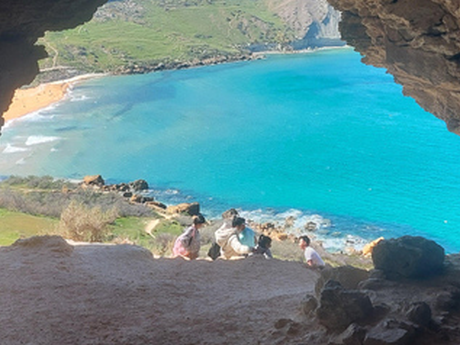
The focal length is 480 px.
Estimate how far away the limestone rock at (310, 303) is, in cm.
673.2
